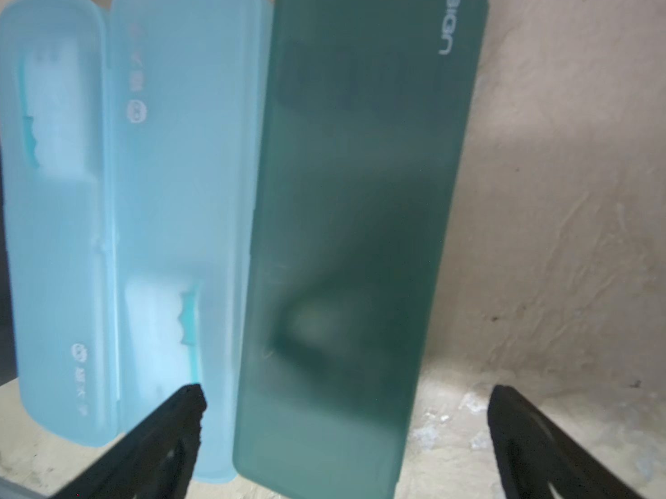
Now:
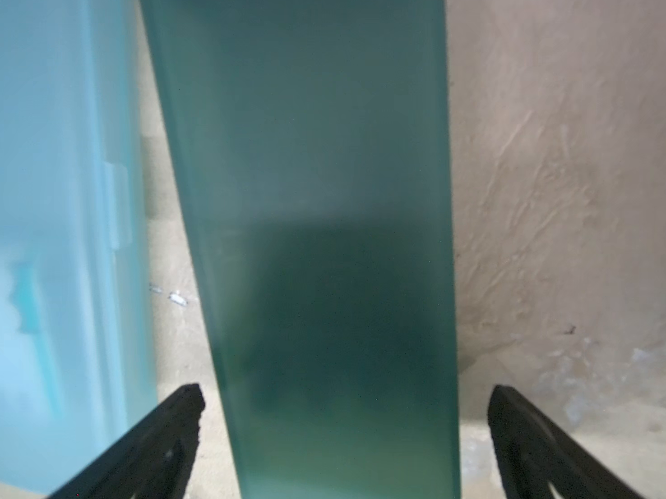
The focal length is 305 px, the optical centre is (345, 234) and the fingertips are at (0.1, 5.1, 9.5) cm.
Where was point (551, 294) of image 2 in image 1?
[614, 348]
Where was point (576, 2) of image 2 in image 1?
[626, 108]
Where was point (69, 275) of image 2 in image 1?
[220, 305]
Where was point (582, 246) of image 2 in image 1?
[643, 307]
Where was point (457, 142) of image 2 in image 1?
[522, 215]
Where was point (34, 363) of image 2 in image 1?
[186, 368]
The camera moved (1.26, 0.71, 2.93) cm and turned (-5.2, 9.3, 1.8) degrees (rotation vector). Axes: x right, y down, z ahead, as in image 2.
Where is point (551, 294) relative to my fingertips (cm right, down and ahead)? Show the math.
Same point in image 1: (614, 348)
Lens distortion: small
Without the rotation = (614, 348) rotated by (5.2, -9.3, -1.8) degrees = (534, 300)
Disparity in x = 534 - 551 = -17 px
Pixels from centre = 534 - 345 = 189 px
Depth = (focal length * move right - pixels from centre * move ahead) / disparity = (305 * 1.26 - 189 * 2.93) / (-17) = (384.3 - 553.77) / (-17) = -169.47 / (-17) = 10.0 cm
Right of the camera: about 6.8 cm
Down from the camera: about 1.8 cm
From the fingertips = (right, down, depth) - fingertips = (6.8, 1.8, 10.0) - (0.1, 5.1, 9.5) = (6.7, -3.3, 0.5) cm
If I closed now, would that point be between the fingertips? no
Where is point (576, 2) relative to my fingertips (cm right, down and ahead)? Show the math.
Same point in image 1: (626, 108)
Lens distortion: small
Without the rotation = (626, 108) rotated by (5.2, -9.3, -1.8) degrees = (551, 85)
Disparity in y = 85 - 2 = 83 px
Pixels from centre = 85 - 234 = -149 px
Depth = (focal length * move down - pixels from centre * move ahead) / disparity = (305 * 0.71 - (-149) * 2.93) / 83 = (216.55 - (-436.57)) / 83 = 653.12 / 83 = 7.9 cm
Right of the camera: about 6.0 cm
Down from the camera: about -5.6 cm
From the fingertips = (right, down, depth) - fingertips = (6.0, -5.6, 7.9) - (0.1, 5.1, 9.5) = (5.9, -10.7, -1.6) cm
If I closed now, would that point be between the fingertips? no
